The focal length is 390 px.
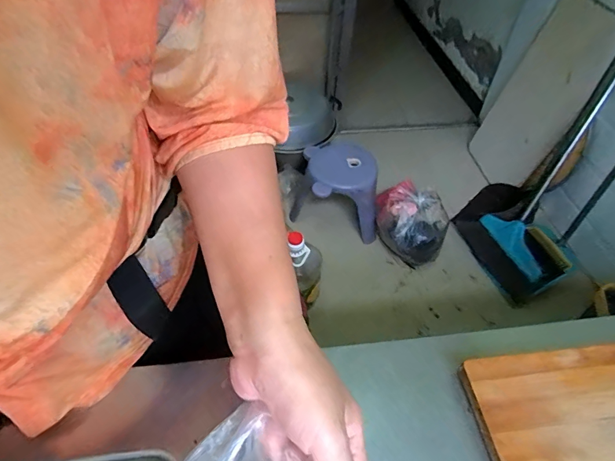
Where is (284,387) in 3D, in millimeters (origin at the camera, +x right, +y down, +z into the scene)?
(-13, 89, 219)

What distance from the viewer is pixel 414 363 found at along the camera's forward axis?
380 millimetres

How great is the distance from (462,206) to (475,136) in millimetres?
323

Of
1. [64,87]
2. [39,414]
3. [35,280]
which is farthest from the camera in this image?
[39,414]

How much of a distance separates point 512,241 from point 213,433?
48.44 inches

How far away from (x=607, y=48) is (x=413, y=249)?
2.380ft

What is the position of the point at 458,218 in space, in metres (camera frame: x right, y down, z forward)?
(0.556, -0.044, 1.425)

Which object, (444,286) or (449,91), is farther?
(449,91)

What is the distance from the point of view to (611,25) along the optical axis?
975mm

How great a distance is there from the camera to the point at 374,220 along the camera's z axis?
1.34 meters

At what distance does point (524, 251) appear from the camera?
1233 mm

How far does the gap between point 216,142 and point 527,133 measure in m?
1.39

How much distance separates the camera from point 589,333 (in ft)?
1.29

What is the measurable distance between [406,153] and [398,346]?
1523 mm

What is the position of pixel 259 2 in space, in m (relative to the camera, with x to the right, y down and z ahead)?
(-0.029, -0.136, 0.229)

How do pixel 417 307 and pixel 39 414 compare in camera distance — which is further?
pixel 417 307

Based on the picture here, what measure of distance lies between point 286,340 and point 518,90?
4.993ft

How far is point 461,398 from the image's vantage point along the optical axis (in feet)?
1.19

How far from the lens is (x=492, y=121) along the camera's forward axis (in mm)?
1540

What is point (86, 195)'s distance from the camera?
197mm

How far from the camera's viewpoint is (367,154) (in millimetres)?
1317

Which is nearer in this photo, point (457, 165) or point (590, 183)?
point (590, 183)

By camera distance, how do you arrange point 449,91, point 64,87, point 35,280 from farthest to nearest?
point 449,91, point 35,280, point 64,87
